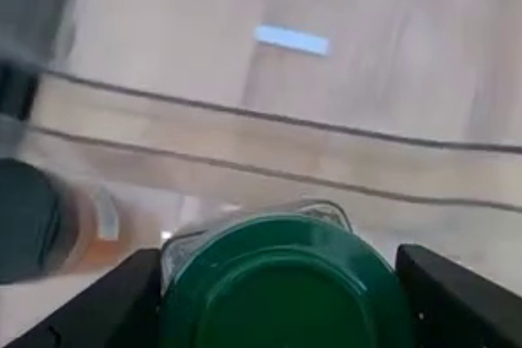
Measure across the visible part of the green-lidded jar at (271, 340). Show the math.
Real size ≈ 4.1 cm
Edges: (159, 340), (413, 340)
Size in pixels = 413 − 159 = 254 px
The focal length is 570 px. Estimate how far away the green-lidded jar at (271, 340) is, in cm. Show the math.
Depth = focal length × real size / size in pixels = 570 × 4.1 / 254 = 9.2 cm
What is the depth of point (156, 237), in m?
0.302
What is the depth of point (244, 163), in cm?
30.4
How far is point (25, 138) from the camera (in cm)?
31.2
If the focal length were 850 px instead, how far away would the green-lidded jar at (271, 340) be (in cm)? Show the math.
Depth = focal length × real size / size in pixels = 850 × 4.1 / 254 = 13.7 cm
